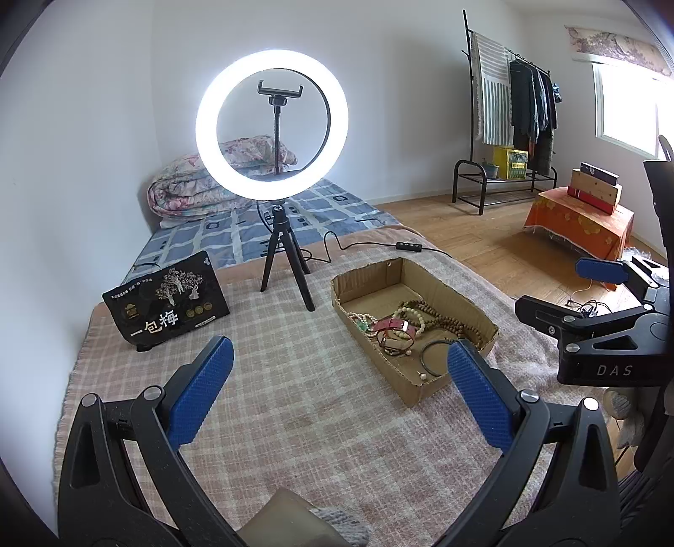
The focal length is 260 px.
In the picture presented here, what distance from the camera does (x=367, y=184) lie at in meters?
1.920

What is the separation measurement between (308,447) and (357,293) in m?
0.303

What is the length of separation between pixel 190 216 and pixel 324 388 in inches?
42.50

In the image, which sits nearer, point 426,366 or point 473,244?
point 426,366

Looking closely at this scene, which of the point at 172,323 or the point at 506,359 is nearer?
the point at 506,359

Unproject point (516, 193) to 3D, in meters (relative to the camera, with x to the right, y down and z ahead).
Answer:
(1.882, -0.751, 2.191)

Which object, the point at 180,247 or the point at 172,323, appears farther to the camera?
the point at 180,247

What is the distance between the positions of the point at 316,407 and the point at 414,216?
1.640m

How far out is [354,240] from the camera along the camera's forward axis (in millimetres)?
735

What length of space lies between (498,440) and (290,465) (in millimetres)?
277

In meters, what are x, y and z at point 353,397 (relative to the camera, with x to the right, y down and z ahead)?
(0.021, 0.182, 0.322)

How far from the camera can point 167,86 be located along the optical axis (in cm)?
104.7

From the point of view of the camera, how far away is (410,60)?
150.0 cm

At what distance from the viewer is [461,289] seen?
49.8cm

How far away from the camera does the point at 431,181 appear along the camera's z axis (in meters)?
2.093

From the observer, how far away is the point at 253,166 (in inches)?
43.07

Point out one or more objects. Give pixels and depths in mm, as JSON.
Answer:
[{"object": "black snack bag", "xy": [166, 306], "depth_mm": 409}, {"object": "plaid blanket", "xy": [294, 378], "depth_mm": 356}]

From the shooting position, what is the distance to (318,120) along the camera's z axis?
156.9cm
